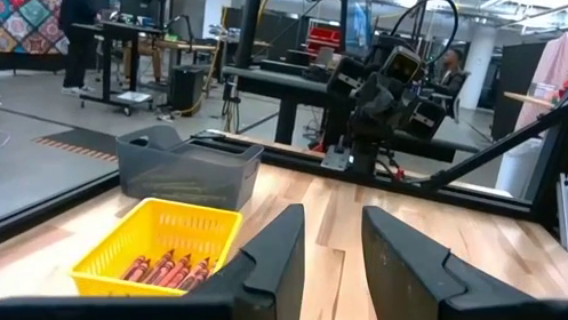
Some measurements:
Prompt: dist point (261, 151) to point (529, 204) (cm)?
Response: 55.1 centimeters

Prompt: Where along the depth axis is point (529, 204), counting from the camera (cm)?
Response: 71.4 centimeters

Prompt: How far is it from point (430, 234) over to point (84, 96) (cm)?
Response: 465.2 centimeters

